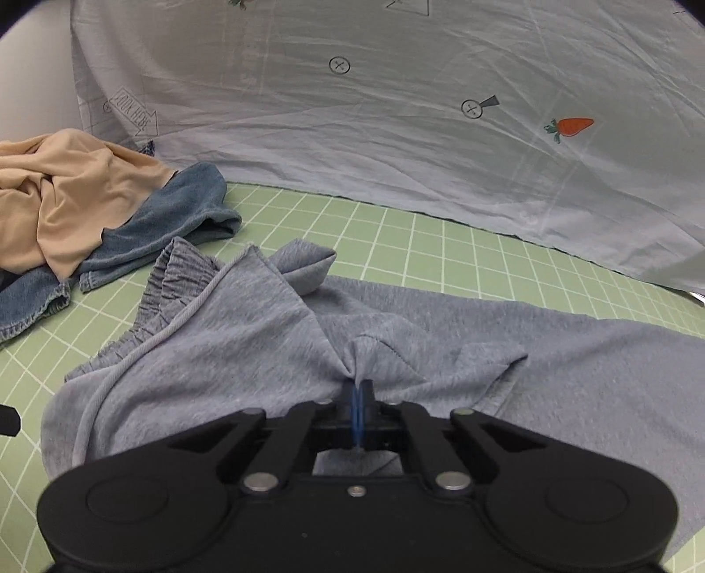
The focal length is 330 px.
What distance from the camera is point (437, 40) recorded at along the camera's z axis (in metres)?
0.307

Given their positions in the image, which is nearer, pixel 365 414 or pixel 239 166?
pixel 365 414

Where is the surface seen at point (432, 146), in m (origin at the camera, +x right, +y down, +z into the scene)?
(0.102, -0.226, 0.412)

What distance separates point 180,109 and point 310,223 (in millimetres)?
368

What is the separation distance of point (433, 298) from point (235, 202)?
0.980 ft

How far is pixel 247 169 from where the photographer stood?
46.5 centimetres

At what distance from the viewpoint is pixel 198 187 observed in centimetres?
40.3

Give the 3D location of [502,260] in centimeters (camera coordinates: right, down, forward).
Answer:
(16.9, -5.7, 36.3)

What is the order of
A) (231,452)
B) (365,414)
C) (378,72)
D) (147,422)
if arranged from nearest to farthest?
(231,452) < (365,414) < (147,422) < (378,72)

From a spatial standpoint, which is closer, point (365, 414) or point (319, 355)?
point (365, 414)

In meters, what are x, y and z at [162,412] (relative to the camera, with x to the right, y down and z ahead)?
(-0.098, 0.051, 0.136)

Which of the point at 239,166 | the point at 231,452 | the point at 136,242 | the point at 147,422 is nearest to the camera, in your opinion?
the point at 231,452

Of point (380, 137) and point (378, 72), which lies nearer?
point (378, 72)

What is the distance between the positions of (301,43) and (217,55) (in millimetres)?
146

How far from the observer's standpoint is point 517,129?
1.170 ft

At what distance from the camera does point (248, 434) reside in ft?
0.250

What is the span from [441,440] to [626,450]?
0.240m

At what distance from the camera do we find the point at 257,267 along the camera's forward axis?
0.185m

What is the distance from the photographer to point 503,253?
1.236 ft

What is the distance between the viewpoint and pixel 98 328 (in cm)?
23.0

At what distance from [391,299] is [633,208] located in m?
0.428

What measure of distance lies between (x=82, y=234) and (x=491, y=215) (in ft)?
1.736

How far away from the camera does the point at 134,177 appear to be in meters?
0.356
